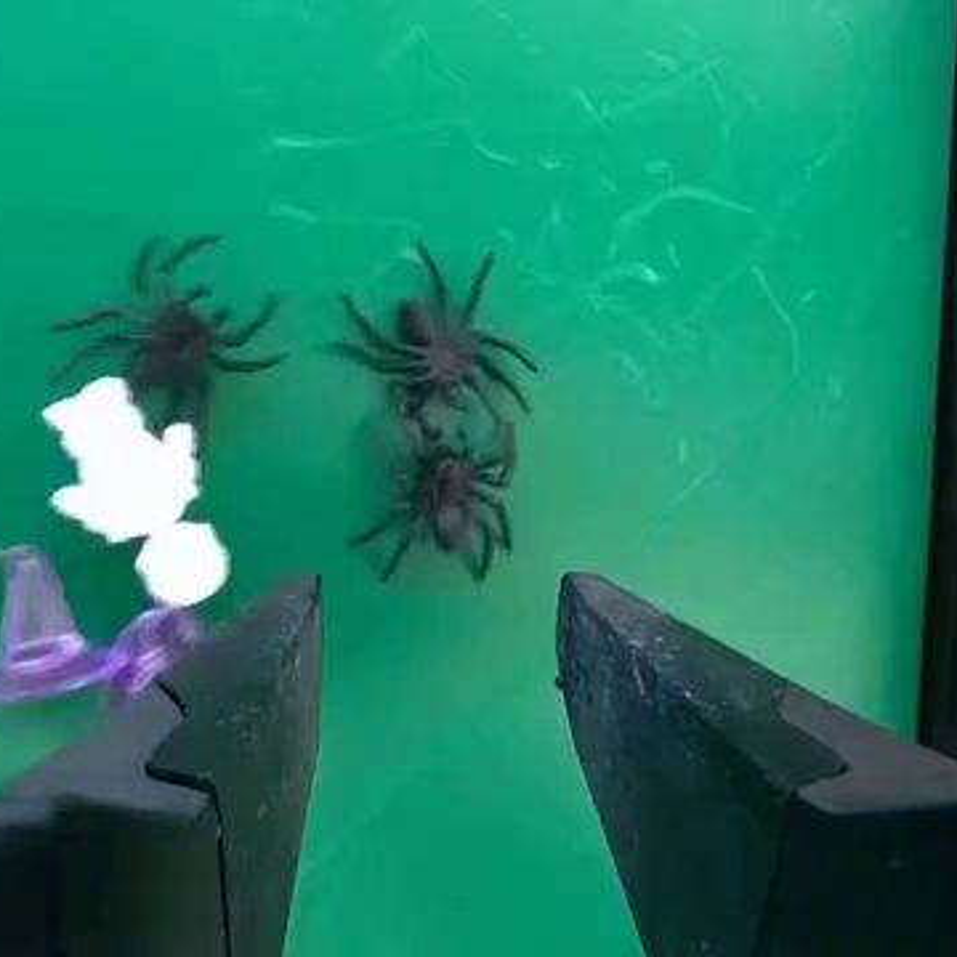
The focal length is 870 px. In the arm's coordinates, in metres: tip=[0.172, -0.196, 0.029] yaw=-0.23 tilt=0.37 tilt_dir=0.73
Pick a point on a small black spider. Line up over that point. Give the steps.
Small black spider: at (447, 509)
Going straight down, the gripper lands at: (394, 573)
Gap right in the picture ~ 0.009 m
Gap up in the picture ~ 0.010 m
Picture right, in the arm's axes = (cos(yaw), sin(yaw)) = (cos(-0.23), sin(-0.23)) = (0.974, -0.228)
Picture up, in the arm's axes = (-sin(yaw), cos(yaw)) = (0.228, 0.974)
Move = gap right * picture right + gap up * picture up = 0.009 * (0.974, -0.228) + 0.010 * (0.228, 0.974) = (0.011, 0.008) m
New position = tip + move = (0.172, -0.196) + (0.011, 0.008) = (0.183, -0.188) m
Length of the move = sqrt(0.011**2 + 0.008**2) = 0.014 m
Already lined up (within 0.02 m)? 0.014 < 0.02, so yes
